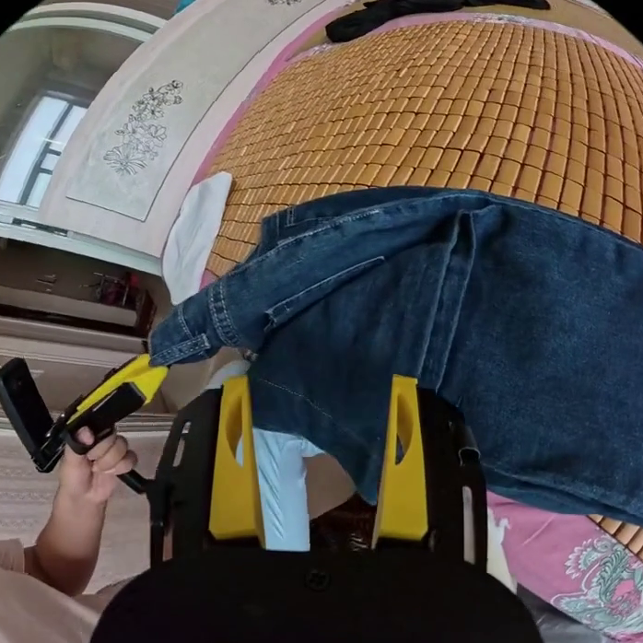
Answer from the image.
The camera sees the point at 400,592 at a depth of 30 mm.
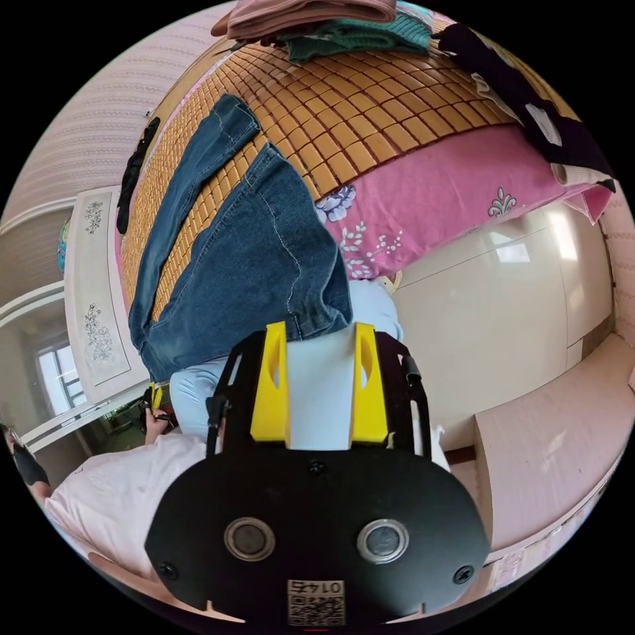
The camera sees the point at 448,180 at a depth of 114 mm.
